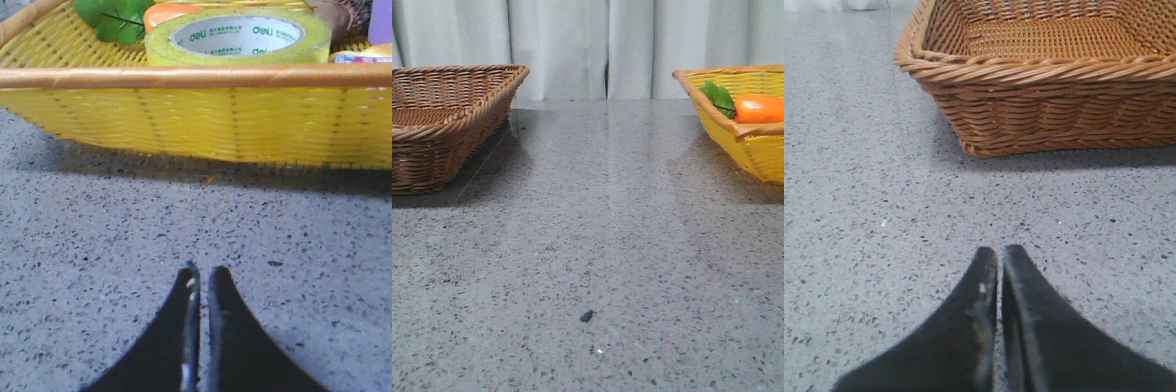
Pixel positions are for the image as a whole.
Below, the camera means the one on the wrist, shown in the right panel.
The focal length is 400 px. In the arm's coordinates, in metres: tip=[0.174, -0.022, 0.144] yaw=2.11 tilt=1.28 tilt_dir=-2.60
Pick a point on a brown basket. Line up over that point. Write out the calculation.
Brown basket: pixel (1087, 106)
Going straight down, the gripper lands at: (992, 366)
Offset right in the image ≈ 0.046 m
Offset up in the image ≈ 0.114 m
Image right, in the arm's axes = (cos(yaw), sin(yaw)) = (cos(2.11), sin(2.11)) = (-0.513, 0.858)
Image up, in the arm's axes = (-sin(yaw), cos(yaw)) = (-0.858, -0.513)
Move = offset right × image right + offset up × image up = 0.046 × (-0.513, 0.858) + 0.114 × (-0.858, -0.513) = (-0.121, -0.019) m
Goal = tip + move = (0.174, -0.022) + (-0.121, -0.019) = (0.053, -0.041) m
Distance to move = √((-0.121)² + (-0.019)²) = 0.122 m
Lined up before moving (within 0.02 m)? 0.122 ≥ 0.02, so no
